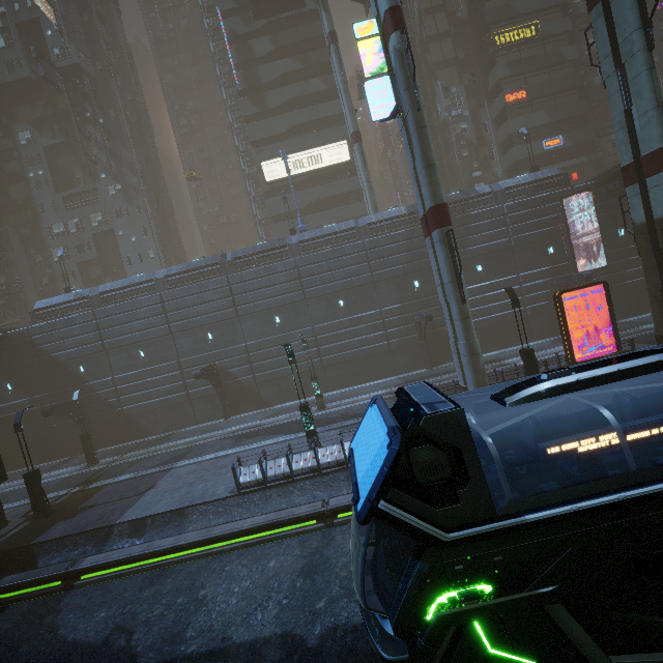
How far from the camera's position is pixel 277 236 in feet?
130

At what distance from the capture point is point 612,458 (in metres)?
6.09

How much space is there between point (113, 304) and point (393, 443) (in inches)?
1251

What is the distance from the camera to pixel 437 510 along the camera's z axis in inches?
177

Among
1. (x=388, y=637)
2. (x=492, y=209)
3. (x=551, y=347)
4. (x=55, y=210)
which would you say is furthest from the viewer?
(x=55, y=210)

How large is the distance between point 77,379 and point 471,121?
5001 cm

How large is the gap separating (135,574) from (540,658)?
1343cm

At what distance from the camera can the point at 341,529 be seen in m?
11.9

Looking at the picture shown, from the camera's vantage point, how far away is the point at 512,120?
36.7m

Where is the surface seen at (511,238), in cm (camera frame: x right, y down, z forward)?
(1517, -783, 2798)

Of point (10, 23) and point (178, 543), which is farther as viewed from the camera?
point (10, 23)

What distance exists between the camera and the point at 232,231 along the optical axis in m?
65.3

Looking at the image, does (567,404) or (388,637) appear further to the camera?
(567,404)

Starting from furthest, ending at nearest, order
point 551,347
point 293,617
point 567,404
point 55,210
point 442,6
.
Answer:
point 55,210, point 442,6, point 551,347, point 293,617, point 567,404

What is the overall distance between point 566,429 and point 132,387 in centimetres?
3141

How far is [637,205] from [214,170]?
71.2 meters

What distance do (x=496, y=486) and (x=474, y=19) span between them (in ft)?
173

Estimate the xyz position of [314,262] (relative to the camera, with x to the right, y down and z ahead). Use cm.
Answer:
(-145, -586, 2819)

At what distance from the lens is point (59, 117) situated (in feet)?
137

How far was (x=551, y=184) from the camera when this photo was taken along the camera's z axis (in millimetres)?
28094

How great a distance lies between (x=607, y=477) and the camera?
4.84 m

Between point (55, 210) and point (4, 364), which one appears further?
point (55, 210)

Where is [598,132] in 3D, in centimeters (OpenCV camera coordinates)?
(3035, -2269, 3772)
